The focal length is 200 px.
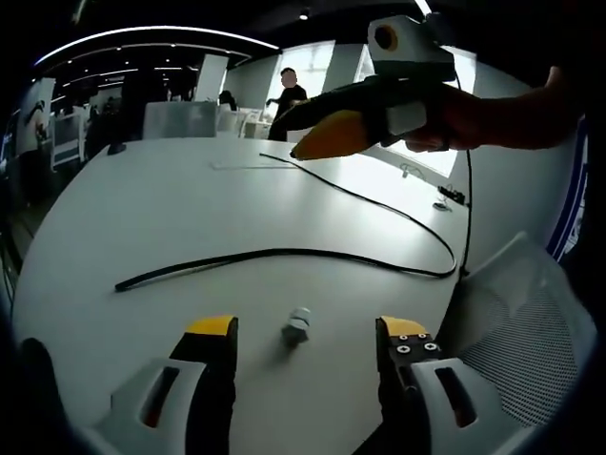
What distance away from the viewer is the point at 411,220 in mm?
509

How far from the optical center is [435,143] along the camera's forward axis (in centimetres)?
14.9

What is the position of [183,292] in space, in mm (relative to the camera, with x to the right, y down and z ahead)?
(-116, 63, 164)

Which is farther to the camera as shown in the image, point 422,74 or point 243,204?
point 243,204

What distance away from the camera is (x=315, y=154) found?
0.461 ft

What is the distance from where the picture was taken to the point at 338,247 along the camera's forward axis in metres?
0.302

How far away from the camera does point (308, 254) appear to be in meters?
0.270

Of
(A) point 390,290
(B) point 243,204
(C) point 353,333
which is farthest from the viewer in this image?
(B) point 243,204

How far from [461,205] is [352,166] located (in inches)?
42.47

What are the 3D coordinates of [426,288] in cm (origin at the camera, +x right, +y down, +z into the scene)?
(18.9, 9.4, 25.8)

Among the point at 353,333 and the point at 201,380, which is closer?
the point at 201,380

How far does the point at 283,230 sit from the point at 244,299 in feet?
0.476

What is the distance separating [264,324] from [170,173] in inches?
17.24

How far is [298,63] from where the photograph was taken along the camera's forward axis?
3301mm

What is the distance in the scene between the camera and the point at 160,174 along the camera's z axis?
0.387m

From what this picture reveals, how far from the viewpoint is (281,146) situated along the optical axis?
1062 mm

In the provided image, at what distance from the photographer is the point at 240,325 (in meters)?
0.155

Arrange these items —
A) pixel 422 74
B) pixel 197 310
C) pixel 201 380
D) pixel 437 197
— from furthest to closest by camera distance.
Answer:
pixel 437 197, pixel 197 310, pixel 422 74, pixel 201 380

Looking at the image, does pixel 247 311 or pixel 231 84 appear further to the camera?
pixel 231 84

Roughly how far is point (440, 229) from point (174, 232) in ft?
2.189

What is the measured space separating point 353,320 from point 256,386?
11.6 cm

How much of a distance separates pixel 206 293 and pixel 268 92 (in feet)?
17.420

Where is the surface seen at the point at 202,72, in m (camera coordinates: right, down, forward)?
(-3.094, -4.708, 4.214)
